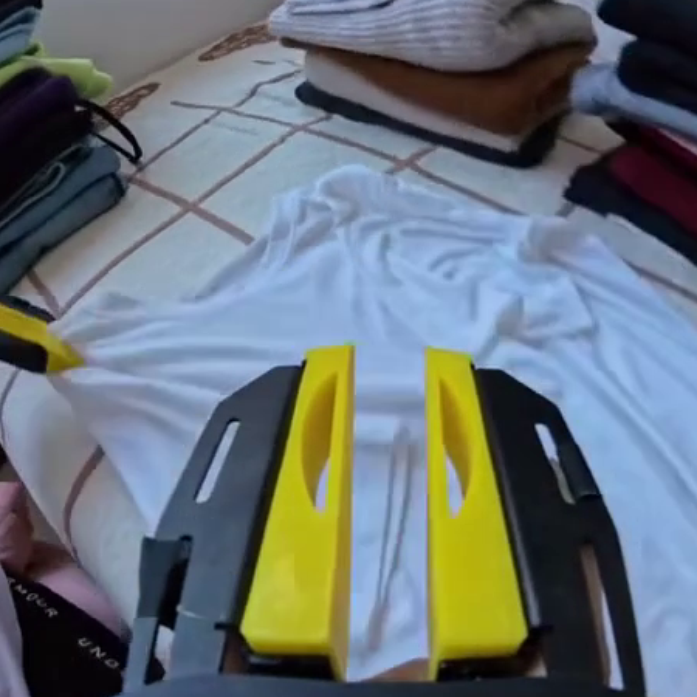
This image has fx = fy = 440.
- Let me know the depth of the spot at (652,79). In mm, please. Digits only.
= 270
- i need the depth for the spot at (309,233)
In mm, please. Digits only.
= 422
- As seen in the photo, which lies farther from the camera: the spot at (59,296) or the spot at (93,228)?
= spot at (93,228)
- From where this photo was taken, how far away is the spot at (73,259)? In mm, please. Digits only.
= 498
